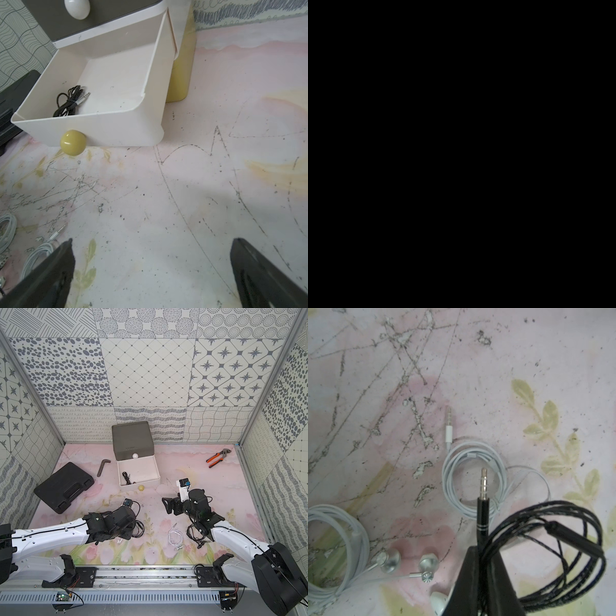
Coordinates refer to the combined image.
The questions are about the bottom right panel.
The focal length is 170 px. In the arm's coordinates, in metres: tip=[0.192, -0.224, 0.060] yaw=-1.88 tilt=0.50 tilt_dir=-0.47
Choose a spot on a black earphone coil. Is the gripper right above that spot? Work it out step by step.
Black earphone coil: at (558, 548)
Going straight down, the gripper lands at: (477, 524)
Error right in the image ≈ 0.070 m
Error up in the image ≈ -0.021 m
Image right, in the arm's axes = (cos(yaw), sin(yaw)) = (cos(-1.88), sin(-1.88)) = (-0.304, -0.953)
Image up, in the arm's axes = (-sin(yaw), cos(yaw)) = (0.953, -0.304)
Move = error right * image right + error up * image up = 0.070 * (-0.304, -0.953) + (-0.021) * (0.953, -0.304) = (-0.041, -0.060) m
New position = tip + move = (0.192, -0.224) + (-0.041, -0.060) = (0.151, -0.284) m
Length of the move = sqrt((-0.041)^2 + (-0.060)^2) = 0.073 m
Lined up (within 0.02 m)? 0.073 >= 0.02, so no
